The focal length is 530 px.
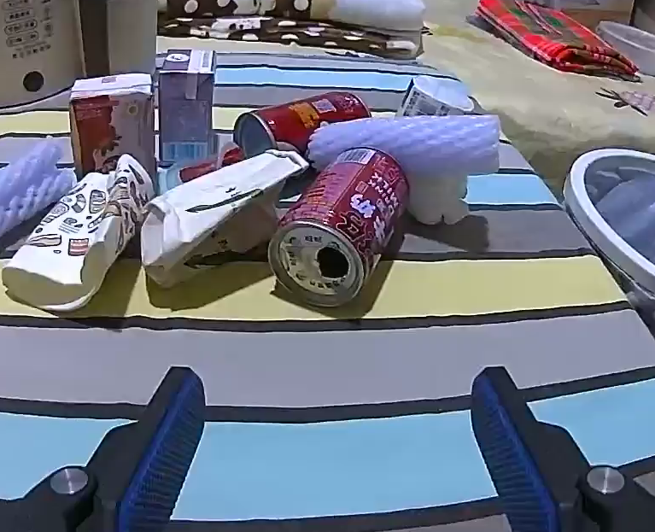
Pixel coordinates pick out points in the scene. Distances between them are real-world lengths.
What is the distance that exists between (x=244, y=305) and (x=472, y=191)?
191 mm

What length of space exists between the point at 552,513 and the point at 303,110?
0.967 ft

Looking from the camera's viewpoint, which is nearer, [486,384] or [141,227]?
[486,384]

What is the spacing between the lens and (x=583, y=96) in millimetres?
797

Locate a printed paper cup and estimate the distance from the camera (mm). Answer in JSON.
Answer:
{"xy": [84, 239], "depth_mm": 236}

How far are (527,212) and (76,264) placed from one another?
0.29m

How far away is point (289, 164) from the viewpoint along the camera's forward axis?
10.18 inches

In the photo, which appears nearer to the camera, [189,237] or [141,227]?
[189,237]

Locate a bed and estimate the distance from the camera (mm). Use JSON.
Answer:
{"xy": [605, 119], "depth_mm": 735}

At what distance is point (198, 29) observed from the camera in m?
0.82

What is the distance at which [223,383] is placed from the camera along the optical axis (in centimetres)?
21.7

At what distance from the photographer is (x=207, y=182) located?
25.9 centimetres

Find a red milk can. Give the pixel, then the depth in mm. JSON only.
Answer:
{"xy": [336, 230], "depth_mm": 231}

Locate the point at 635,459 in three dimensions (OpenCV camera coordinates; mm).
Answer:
(137, 89, 195)

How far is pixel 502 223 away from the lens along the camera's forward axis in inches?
13.12

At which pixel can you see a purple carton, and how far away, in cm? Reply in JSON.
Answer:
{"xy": [184, 107], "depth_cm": 32.6}

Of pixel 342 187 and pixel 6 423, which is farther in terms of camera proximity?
pixel 342 187

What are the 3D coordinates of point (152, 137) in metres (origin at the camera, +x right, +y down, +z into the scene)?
(-0.108, -0.078, 0.305)

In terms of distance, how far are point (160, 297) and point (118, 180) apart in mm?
62

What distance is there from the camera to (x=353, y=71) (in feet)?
1.74

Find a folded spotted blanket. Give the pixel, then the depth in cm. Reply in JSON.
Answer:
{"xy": [280, 4], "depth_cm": 81.2}

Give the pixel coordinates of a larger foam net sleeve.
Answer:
(408, 145)

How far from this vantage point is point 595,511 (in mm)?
69
